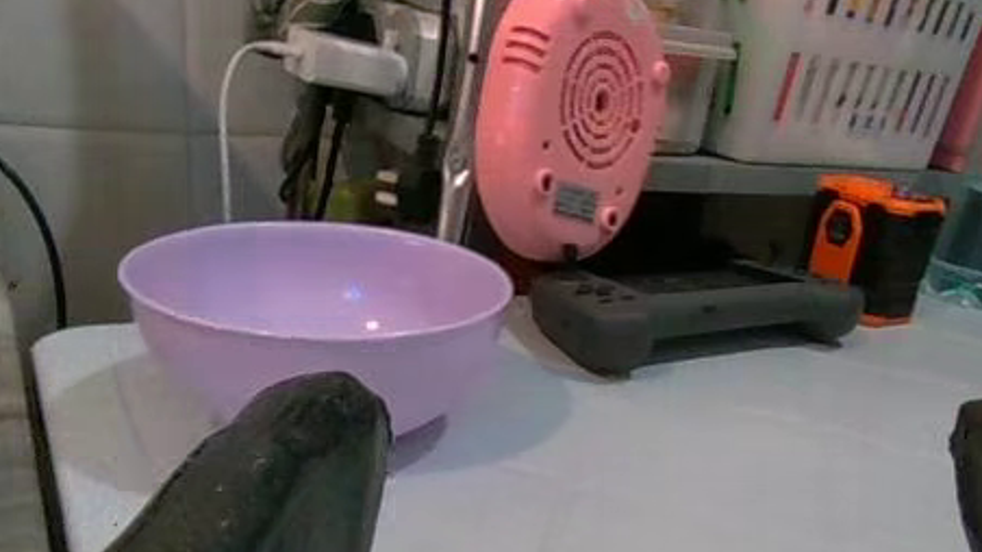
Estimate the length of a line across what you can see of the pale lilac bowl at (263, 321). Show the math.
Physical size ~ 12.6 cm
Edges: (132, 313), (497, 336)
Size in pixels = sqrt((497 - 132)**2 + (336 - 313)**2) = 366 px
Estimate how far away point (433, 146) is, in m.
0.515
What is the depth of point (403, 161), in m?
0.552
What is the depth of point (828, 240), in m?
0.609
